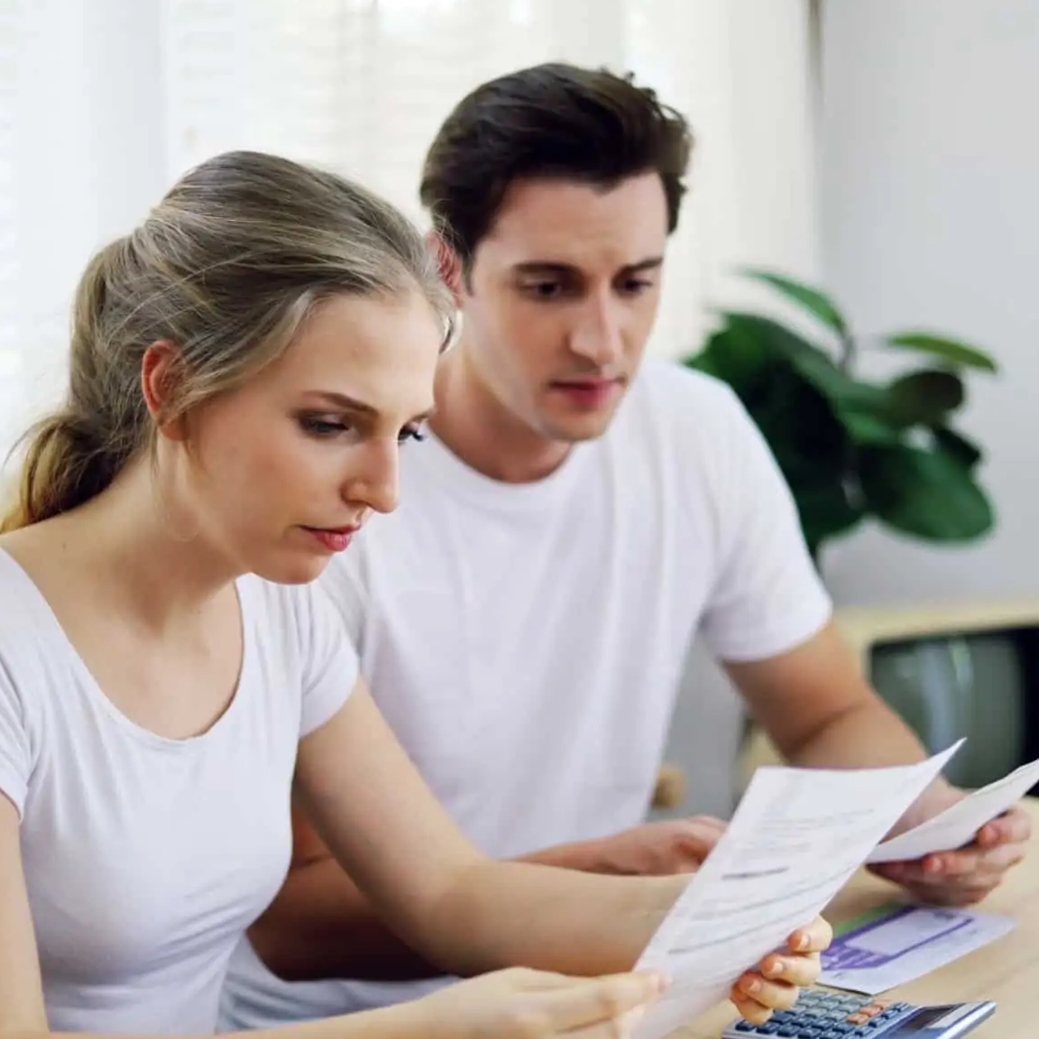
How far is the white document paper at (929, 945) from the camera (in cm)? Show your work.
Opposite edges: (820, 983), (982, 911)
True span ≈ 14.1 cm
Span in the image = √((982 - 820)² + (983 - 911)²) = 177 px
Focal length ≈ 1850 px
Depth = focal length · true span / span in the image = 1850 · 14.1 / 177 = 147.4 cm
